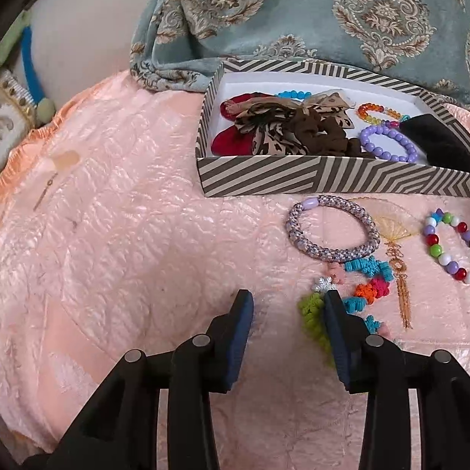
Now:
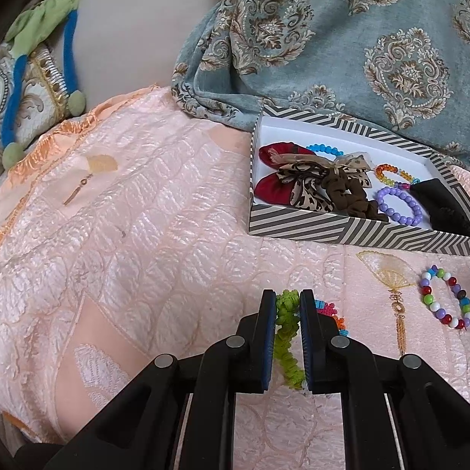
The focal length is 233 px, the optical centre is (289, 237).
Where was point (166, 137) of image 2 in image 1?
[126, 117]
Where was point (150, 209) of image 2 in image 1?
[102, 192]
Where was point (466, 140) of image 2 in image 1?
[457, 78]
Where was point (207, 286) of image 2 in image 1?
[159, 264]
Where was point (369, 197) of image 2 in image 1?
[349, 136]
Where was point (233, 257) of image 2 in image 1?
[188, 226]
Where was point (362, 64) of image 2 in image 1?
[330, 7]
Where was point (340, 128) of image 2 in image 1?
[313, 73]
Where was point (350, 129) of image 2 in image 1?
[324, 72]
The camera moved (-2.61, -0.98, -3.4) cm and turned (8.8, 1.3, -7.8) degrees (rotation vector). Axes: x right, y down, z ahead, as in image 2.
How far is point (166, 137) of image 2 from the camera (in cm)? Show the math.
In image 1: (126, 117)
Lens distortion: too large to triangulate
Estimated depth ≈ 28.0 cm
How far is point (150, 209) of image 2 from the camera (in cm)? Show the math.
In image 1: (102, 192)
Lens distortion: too large to triangulate
Estimated depth ≈ 17.3 cm
